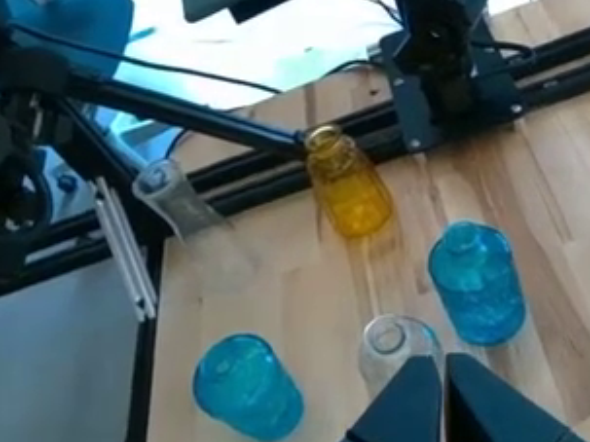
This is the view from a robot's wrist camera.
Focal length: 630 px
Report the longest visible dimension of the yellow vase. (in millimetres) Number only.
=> 113
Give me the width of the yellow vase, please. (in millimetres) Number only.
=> 62
